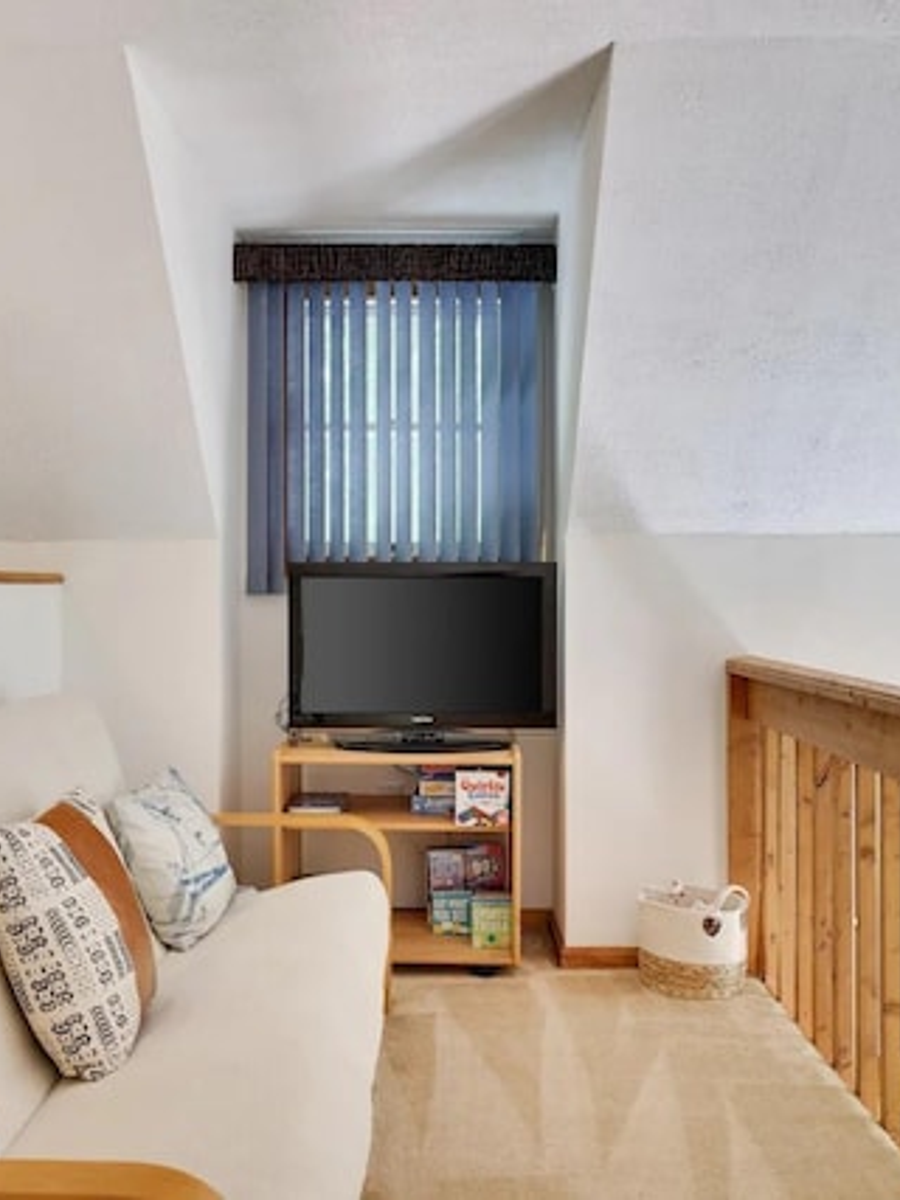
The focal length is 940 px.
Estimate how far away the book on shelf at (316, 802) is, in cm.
292.3
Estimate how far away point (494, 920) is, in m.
2.839
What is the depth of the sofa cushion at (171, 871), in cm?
197.1
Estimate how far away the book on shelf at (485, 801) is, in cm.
274.6
